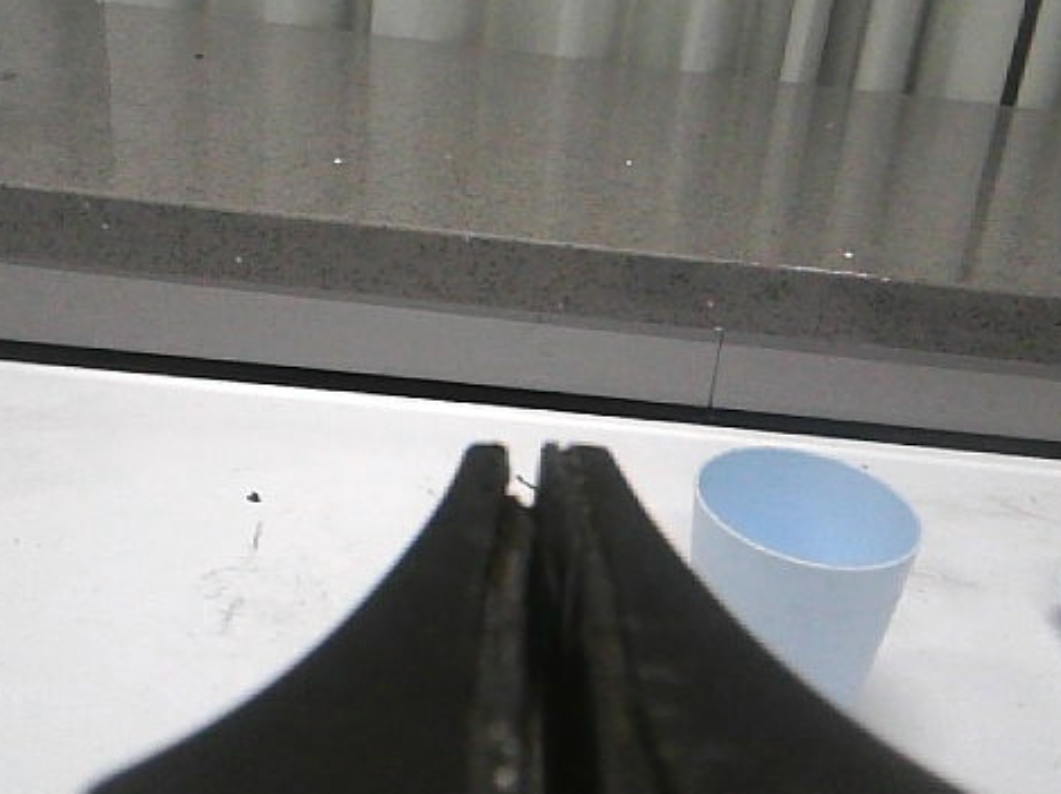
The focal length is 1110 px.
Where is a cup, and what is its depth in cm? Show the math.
Location: (801, 582)
Opposite edges: (694, 523), (894, 606)
Apparent span = sqrt((894 - 694)^2 + (606 - 523)^2) = 217 px
Physical span: about 6.8 cm
Distance from the camera = focal length * physical span / apparent span = 1110 * 6.8 / 217 = 34.8 cm
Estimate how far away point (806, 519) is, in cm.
41.4
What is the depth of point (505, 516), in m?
0.11
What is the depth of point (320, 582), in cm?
44.0
